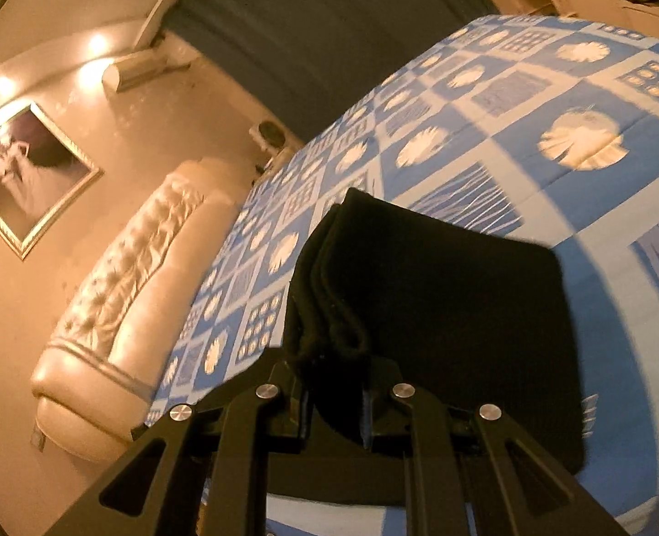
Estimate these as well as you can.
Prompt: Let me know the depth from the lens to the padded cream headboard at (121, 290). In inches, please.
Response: ~43.0 in

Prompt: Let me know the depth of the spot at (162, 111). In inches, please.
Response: ~78.5 in

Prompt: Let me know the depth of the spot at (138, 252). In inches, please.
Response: ~49.2 in

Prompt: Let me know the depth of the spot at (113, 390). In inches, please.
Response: ~32.4 in

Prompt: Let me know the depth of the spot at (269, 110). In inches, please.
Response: ~107.4 in

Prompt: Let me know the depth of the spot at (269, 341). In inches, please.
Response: ~20.3 in

